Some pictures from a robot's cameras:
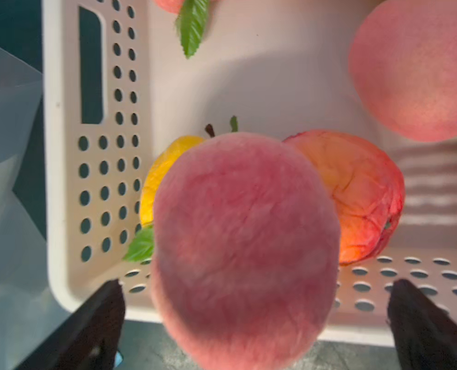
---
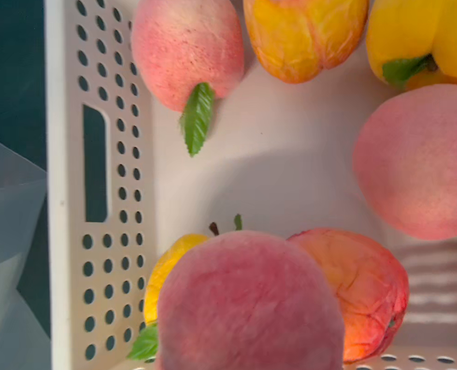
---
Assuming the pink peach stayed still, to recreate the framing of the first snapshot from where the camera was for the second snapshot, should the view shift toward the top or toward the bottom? toward the bottom
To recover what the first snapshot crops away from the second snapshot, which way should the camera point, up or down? up
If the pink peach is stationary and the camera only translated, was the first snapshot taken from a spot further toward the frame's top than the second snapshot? no
